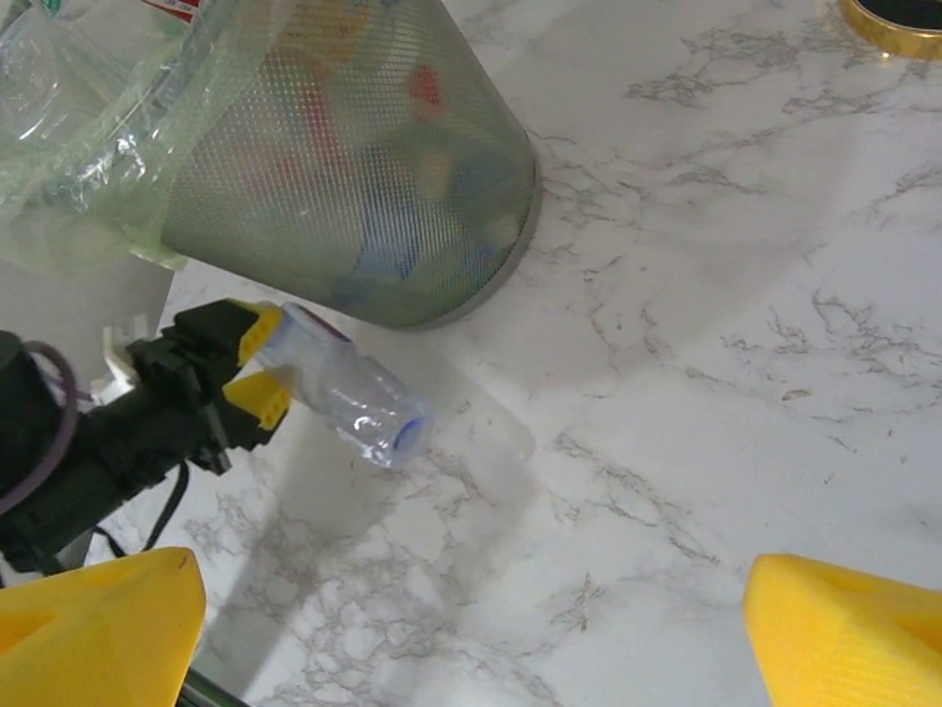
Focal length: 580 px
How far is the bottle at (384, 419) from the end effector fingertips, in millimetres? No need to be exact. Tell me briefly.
Estimated at 332 millimeters.

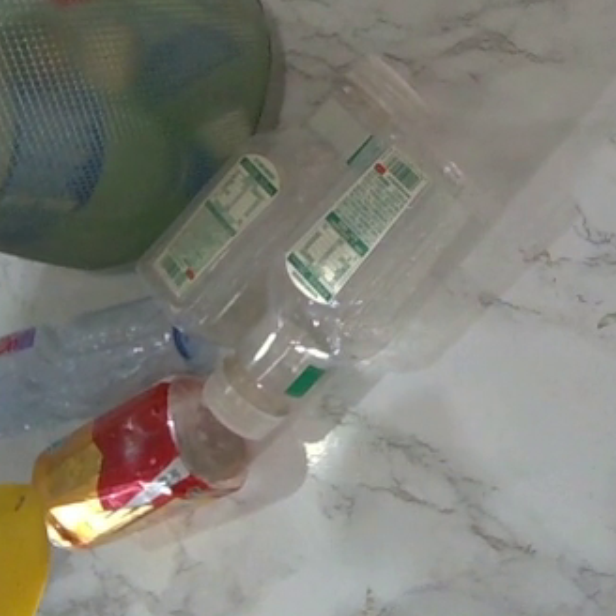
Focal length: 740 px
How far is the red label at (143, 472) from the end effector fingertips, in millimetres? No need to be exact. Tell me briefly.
Estimated at 274 millimeters.

